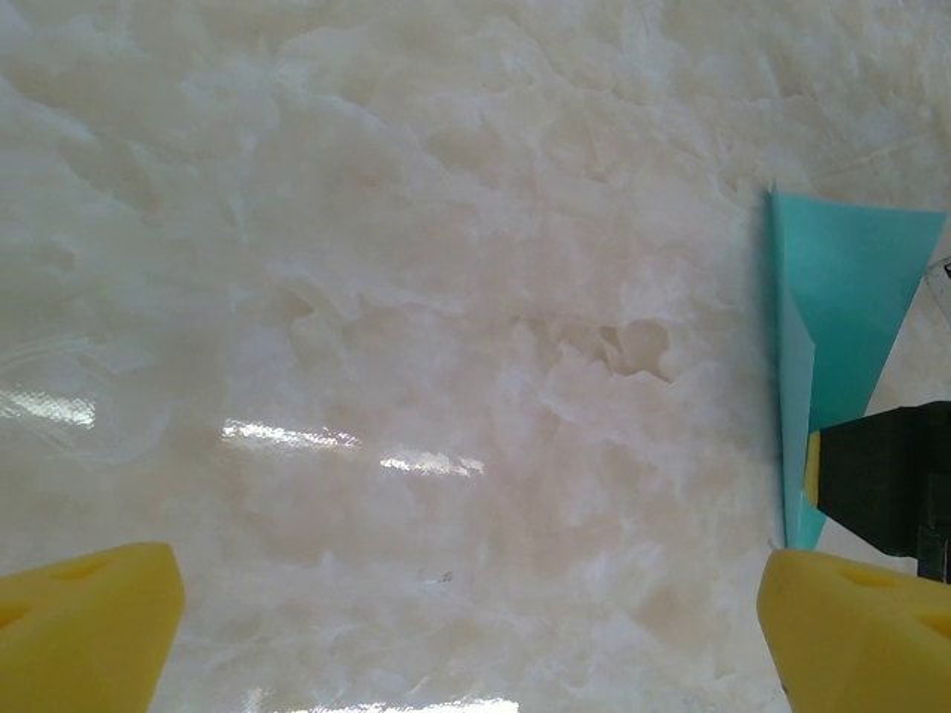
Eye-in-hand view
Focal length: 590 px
**How far do the fingertips need to slide left or right to match up with the plane at pixel (840, 342) (cm)?**
right: 19.5

**How much does the wrist need to advance for the fingertips to be even with the plane at pixel (840, 342) (cm)? Just the number.**
21.2

